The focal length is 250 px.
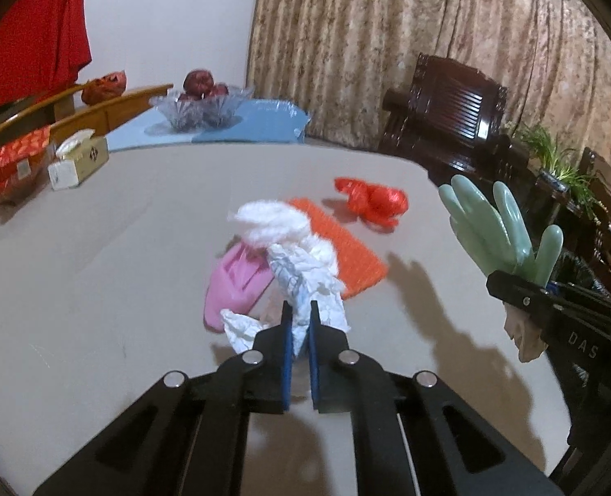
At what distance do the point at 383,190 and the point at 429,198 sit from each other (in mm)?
151

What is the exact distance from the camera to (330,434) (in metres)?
0.12

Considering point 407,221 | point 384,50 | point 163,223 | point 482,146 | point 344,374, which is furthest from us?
point 384,50

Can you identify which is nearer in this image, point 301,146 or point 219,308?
point 219,308

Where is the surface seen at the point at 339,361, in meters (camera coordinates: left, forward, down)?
(-0.011, 0.075, 0.036)

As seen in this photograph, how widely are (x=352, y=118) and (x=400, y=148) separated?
99.5 centimetres

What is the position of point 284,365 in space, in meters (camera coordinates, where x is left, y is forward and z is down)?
(0.007, 0.076, 0.038)

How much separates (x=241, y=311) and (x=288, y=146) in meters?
0.38

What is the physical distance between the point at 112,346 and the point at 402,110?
1.39 m

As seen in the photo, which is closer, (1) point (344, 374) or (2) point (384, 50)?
(1) point (344, 374)

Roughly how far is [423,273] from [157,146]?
0.53 metres

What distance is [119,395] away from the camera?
0.373 feet

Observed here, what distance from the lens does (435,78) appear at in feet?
4.29

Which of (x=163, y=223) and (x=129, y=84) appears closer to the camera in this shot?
(x=163, y=223)

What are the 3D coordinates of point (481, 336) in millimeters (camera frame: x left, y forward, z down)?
(-167, 186, 83)

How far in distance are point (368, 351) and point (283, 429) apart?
0.08m

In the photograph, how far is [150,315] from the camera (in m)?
0.17

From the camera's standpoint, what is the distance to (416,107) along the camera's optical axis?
1441 millimetres

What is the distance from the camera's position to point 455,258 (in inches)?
10.57

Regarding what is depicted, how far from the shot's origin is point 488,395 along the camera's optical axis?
140 mm

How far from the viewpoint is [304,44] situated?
65.56 inches

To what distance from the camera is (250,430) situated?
0.12 meters

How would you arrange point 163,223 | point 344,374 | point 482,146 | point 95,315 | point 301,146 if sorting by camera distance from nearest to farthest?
point 344,374 → point 95,315 → point 163,223 → point 301,146 → point 482,146
